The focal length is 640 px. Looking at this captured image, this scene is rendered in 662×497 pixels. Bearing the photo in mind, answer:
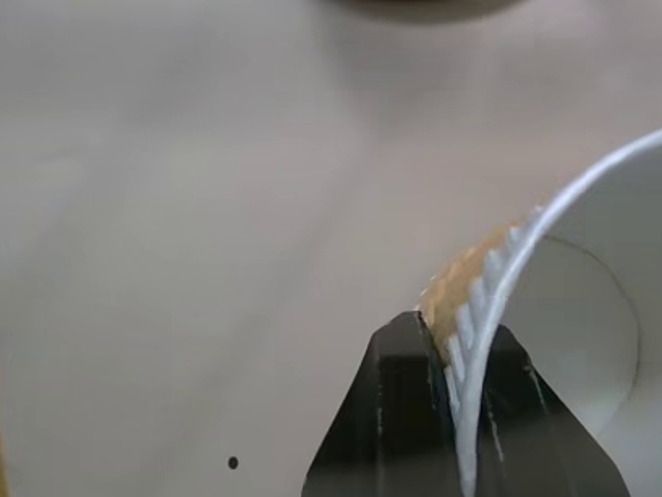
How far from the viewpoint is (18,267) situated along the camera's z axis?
15.8 cm

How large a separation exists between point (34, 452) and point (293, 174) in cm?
9.1

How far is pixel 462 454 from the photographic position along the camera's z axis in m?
0.063

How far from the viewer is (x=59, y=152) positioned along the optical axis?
0.521ft

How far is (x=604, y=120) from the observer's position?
155mm

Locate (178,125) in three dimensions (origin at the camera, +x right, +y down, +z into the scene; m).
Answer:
(-0.036, -0.030, 0.159)

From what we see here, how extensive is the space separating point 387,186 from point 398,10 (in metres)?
0.044

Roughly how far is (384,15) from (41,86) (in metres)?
0.085

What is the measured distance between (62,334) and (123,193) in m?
0.037

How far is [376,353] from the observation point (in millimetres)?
75

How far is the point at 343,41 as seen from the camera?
0.524ft

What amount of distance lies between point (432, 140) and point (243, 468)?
0.092m

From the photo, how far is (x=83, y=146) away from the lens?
6.25 inches

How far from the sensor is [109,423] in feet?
0.511

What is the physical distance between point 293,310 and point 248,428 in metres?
0.031

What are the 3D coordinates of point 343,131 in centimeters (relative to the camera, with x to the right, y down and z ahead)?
(0.4, -2.8, 15.8)

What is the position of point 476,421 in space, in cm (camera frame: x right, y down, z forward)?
(1.5, 1.8, 6.4)

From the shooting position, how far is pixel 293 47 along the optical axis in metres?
0.160
